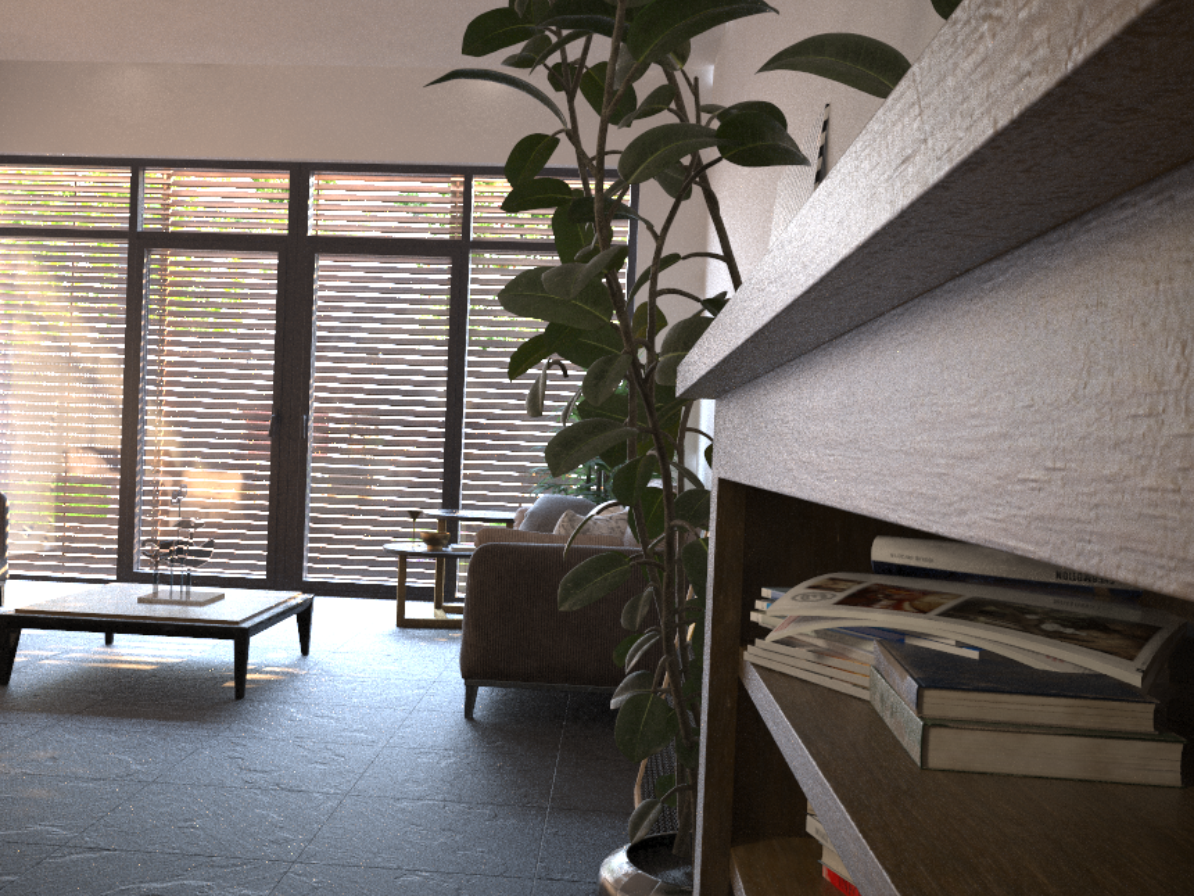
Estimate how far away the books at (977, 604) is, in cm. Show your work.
Opposite edges: (799, 583), (1170, 647)
Actual size ≈ 35.1 cm
Size in pixels = sqrt((1170 - 799)^2 + (647 - 583)^2) = 376 px
Focal length ≈ 1230 px
Depth = focal length * actual size / size in pixels = 1230 * 35.1 / 376 = 114.8 cm
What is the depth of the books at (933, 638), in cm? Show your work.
Opposite edges: (749, 614), (1073, 664)
Actual size ≈ 32.0 cm
Size in pixels = sqrt((1073 - 749)^2 + (664 - 614)^2) = 328 px
Depth = focal length * actual size / size in pixels = 1230 * 32.0 / 328 = 120.0 cm
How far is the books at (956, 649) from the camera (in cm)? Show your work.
Opposite edges: (770, 633), (1106, 672)
Actual size ≈ 33.5 cm
Size in pixels = sqrt((1106 - 770)^2 + (672 - 633)^2) = 338 px
Depth = focal length * actual size / size in pixels = 1230 * 33.5 / 338 = 121.9 cm
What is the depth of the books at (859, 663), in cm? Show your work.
Opposite edges: (749, 655), (1165, 671)
Actual size ≈ 39.7 cm
Size in pixels = sqrt((1165 - 749)^2 + (671 - 655)^2) = 416 px
Depth = focal length * actual size / size in pixels = 1230 * 39.7 / 416 = 117.4 cm
